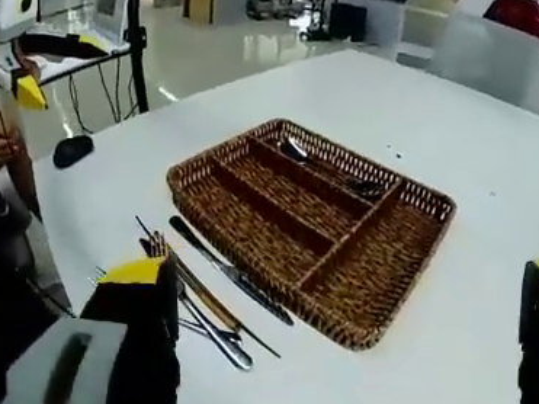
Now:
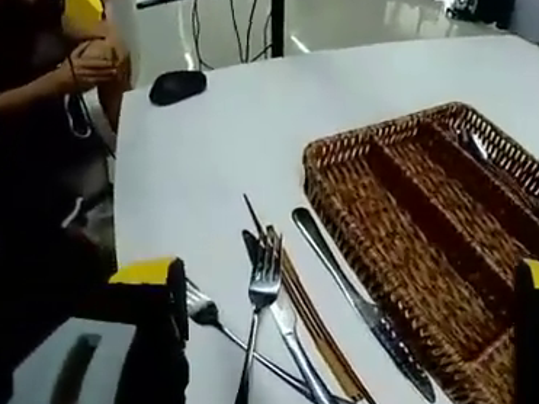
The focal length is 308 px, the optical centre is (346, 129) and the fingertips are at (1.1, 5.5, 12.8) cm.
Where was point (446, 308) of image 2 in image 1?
[284, 260]
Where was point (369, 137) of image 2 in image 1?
[210, 157]
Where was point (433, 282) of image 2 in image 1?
[271, 245]
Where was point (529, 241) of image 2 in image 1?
[345, 206]
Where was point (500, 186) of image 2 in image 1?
[313, 173]
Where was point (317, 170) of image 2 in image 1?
[181, 189]
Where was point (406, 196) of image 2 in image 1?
[243, 194]
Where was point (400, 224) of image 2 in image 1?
[242, 212]
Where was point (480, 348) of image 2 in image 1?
[316, 282]
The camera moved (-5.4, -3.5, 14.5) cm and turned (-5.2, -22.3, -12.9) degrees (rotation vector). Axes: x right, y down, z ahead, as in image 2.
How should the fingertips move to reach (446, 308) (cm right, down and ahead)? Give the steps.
Same point in image 1: (284, 260)
Lens distortion: too large to triangulate
Estimated depth ≈ 22.7 cm
Right of the camera ≈ 8.9 cm
Down from the camera ≈ 15.9 cm
From the fingertips = (right, down, depth) - fingertips = (8.9, 15.9, 22.7) - (1.1, 5.5, 12.8) = (7.8, 10.4, 9.9) cm
Is that point where the fingertips would close? no
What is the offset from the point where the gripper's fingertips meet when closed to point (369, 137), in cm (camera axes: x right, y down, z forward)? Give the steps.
Same point in image 1: (210, 157)
Lens distortion: too large to triangulate
Estimated depth ≈ 34.8 cm
Right of the camera = (x - centre x) · depth / focal length = (369 - 346) · 34.8 / 308 = 2.6 cm
Down from the camera = (y - centre y) · depth / focal length = (137 - 129) · 34.8 / 308 = 0.9 cm
From the fingertips = (right, down, depth) - fingertips = (2.6, 0.9, 34.8) - (1.1, 5.5, 12.8) = (1.5, -4.6, 22.0) cm
Is that point where the fingertips would close? no
